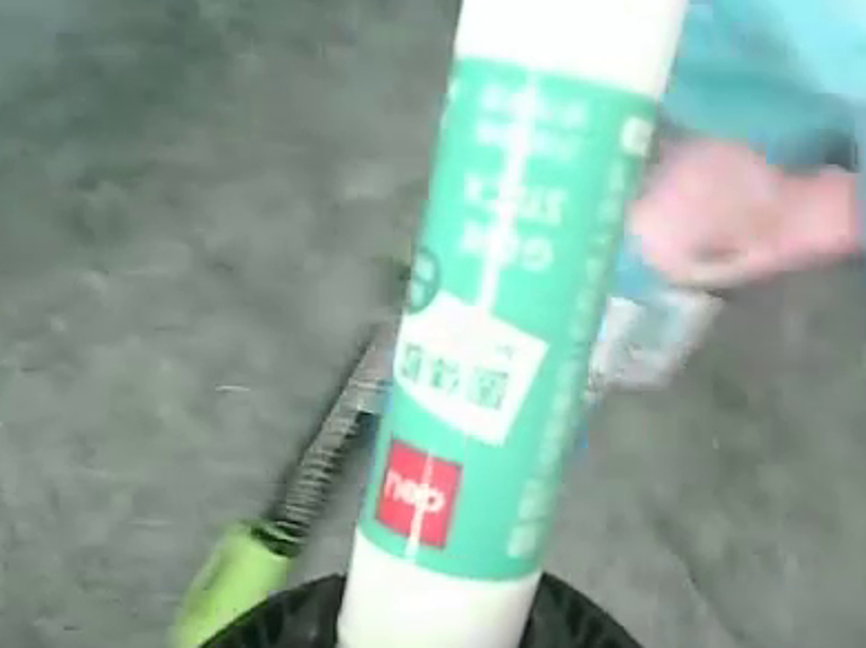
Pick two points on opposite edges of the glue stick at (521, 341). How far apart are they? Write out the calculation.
Actual span ≈ 2.1 cm
Edges: (402, 317), (591, 355)
Apparent span = √((591 − 402)² + (355 − 317)²) = 193 px
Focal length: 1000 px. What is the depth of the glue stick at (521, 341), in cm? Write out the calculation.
Depth = focal length × actual span / apparent span = 1000 × 2.1 / 193 = 10.9 cm
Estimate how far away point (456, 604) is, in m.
0.115
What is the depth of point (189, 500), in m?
0.239
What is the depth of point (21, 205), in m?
0.219
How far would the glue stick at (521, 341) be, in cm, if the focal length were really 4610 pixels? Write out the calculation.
Depth = focal length × actual span / apparent span = 4610 × 2.1 / 193 = 50.2 cm
